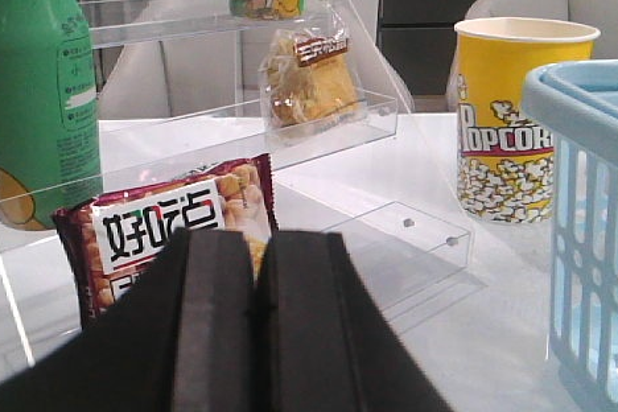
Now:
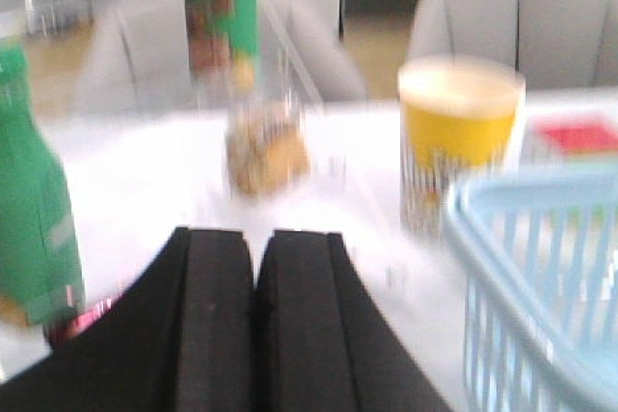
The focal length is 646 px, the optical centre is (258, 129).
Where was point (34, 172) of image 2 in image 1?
[56, 7]
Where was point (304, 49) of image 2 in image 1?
hidden
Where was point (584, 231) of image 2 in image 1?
out of view
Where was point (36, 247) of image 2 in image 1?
[51, 101]
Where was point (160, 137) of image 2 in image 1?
[192, 132]
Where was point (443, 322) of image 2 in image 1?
[515, 284]
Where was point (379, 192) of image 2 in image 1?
[431, 176]
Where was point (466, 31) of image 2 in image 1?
hidden
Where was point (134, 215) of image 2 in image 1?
hidden
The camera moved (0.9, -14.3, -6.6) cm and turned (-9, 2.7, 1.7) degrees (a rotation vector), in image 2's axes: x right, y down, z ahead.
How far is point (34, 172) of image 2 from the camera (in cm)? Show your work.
Same point in image 1: (56, 7)
Lens distortion: small
With the camera's turn undone = (56, 7) rotated by (9, -2.7, -1.7) degrees = (7, -98)
Parallax in y = -98 - 172 = -270 px
Pixels from centre = -98 - 129 = -227 px
Depth = (focal length * move down - pixels from centre * move ahead) / parallax = (646 * (-14.3) - (-227) * (-6.6)) / (-270) = (-9237.8 - 1498.2) / (-270) = -10736 / (-270) = 39.8 cm
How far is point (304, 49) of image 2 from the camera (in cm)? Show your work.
Same point in image 1: hidden, so can't triangulate
Estimated depth ≈ 110.6 cm
